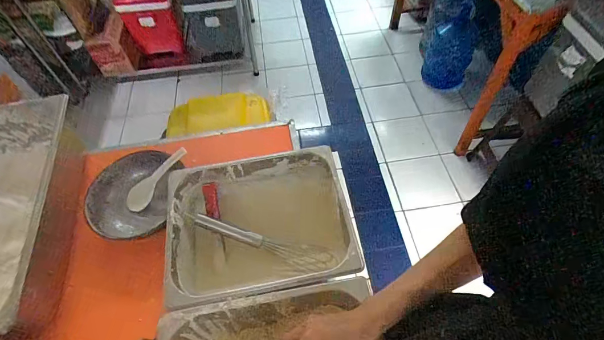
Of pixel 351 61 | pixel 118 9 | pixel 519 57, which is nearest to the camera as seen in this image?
pixel 519 57

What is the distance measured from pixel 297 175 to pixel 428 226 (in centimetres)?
117.1

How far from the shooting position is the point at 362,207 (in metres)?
1.665

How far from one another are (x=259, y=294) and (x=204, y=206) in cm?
22.8

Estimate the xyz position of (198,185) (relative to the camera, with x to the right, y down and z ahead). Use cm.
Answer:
(-20.8, 3.1, 65.9)

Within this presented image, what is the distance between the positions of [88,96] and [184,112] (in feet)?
4.161

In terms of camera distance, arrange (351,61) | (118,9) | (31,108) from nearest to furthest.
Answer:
1. (31,108)
2. (118,9)
3. (351,61)

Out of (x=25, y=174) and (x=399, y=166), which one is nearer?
(x=25, y=174)

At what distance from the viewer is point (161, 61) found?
227.6cm

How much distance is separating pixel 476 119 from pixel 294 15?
5.269 feet

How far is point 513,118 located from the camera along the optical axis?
1.712 meters

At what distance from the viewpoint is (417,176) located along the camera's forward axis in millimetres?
1899

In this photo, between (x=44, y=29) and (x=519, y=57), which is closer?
(x=519, y=57)

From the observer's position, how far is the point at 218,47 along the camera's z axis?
7.408 feet

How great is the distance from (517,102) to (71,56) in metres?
2.553

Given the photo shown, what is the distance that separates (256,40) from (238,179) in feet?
6.148

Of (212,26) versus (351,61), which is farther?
(351,61)

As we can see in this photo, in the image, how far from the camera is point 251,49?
2319 millimetres

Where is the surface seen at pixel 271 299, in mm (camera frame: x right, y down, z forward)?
(-47, 199, 507)

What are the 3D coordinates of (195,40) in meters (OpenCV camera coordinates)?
(-0.724, -0.875, 2.238)

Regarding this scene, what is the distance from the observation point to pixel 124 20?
6.745 ft

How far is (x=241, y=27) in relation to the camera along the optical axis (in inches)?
82.63

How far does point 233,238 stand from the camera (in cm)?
63.4
